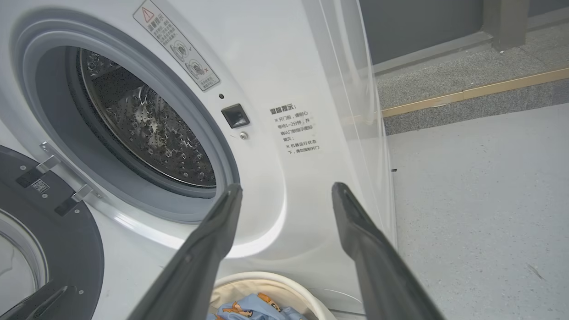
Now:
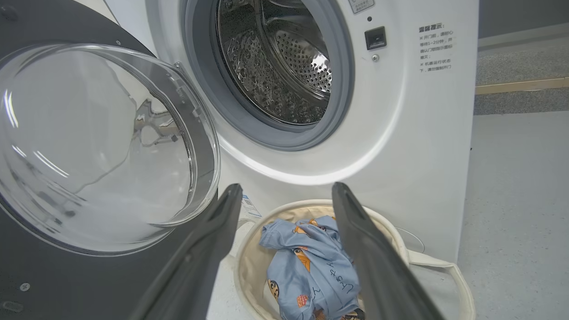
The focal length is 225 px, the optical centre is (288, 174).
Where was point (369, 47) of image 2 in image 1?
[233, 126]
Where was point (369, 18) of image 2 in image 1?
[220, 95]
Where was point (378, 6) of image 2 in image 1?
[224, 82]
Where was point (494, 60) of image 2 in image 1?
[402, 80]
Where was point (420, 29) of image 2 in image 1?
[272, 111]
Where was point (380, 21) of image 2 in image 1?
[233, 98]
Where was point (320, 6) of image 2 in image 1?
[162, 85]
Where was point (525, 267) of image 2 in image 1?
[464, 295]
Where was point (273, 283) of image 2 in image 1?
out of view
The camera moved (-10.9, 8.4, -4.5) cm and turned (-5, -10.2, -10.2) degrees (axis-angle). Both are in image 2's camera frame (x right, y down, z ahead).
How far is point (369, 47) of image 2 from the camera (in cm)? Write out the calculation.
Match in image 1: (233, 126)
Lens distortion: small
With the camera's turn undone = (233, 126) rotated by (5, 10.2, 10.2) degrees = (284, 101)
Shift in x = 284 - 369 = -85 px
Pixels from centre = 284 - 288 = -4 px
Depth = (focal length · move right - pixels from centre · move ahead) / shift = (225 · (-10.9) - (-4) · (-4.5)) / (-85) = (-2452.5 - 18) / (-85) = -2470.5 / (-85) = 29.1 cm
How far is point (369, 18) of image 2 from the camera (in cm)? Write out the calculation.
Match in image 1: (220, 95)
Lens distortion: small
With the camera's turn undone = (220, 95) rotated by (5, 10.2, 10.2) degrees = (277, 68)
Shift in x = 277 - 369 = -92 px
Pixels from centre = 277 - 288 = -11 px
Depth = (focal length · move right - pixels from centre · move ahead) / shift = (225 · (-10.9) - (-11) · (-4.5)) / (-92) = (-2452.5 - 49.5) / (-92) = -2502 / (-92) = 27.2 cm
